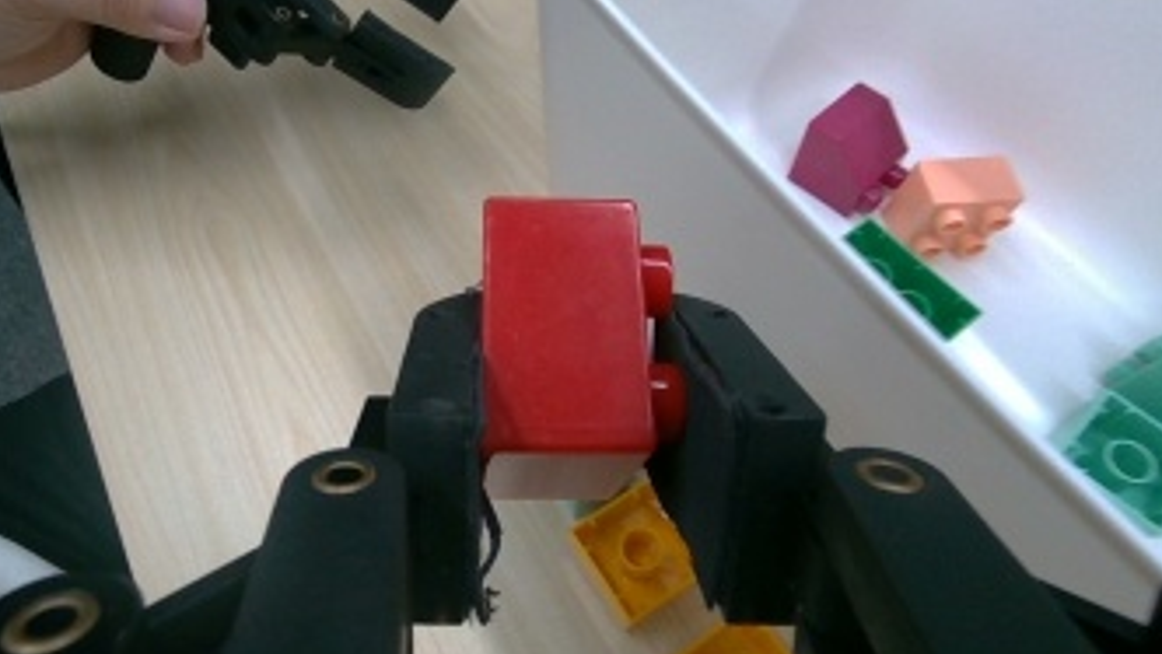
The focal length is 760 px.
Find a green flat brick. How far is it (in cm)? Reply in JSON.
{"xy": [915, 278], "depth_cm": 25.4}
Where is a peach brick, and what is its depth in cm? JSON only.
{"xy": [957, 201], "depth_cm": 25.6}
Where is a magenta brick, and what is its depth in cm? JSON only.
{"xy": [852, 148], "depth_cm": 27.5}
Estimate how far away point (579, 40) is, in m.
0.176
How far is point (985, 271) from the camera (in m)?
0.280
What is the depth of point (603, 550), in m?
0.231
